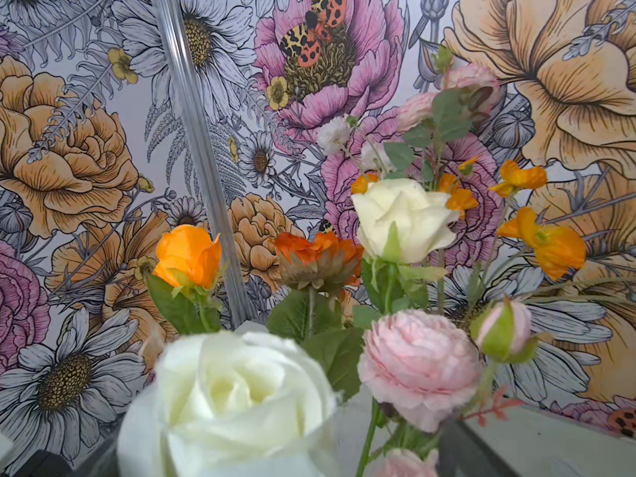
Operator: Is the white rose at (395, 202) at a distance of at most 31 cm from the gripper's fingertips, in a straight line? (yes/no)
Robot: yes
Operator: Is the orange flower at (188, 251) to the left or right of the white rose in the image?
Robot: left
